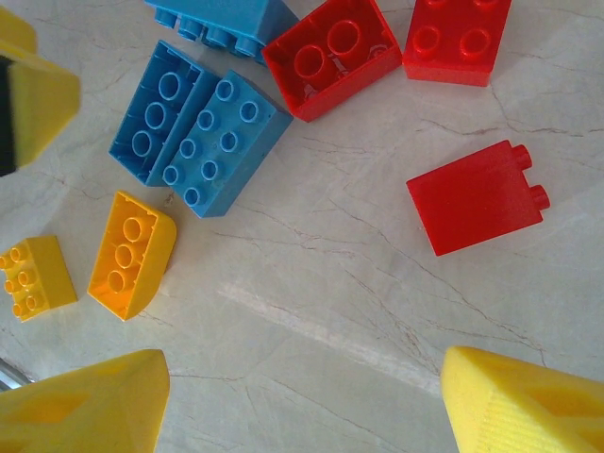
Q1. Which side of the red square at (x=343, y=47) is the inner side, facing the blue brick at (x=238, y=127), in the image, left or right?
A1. Left.

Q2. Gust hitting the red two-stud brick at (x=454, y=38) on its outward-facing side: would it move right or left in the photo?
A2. Left.

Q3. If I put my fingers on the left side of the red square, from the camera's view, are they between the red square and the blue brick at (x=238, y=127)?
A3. Yes.

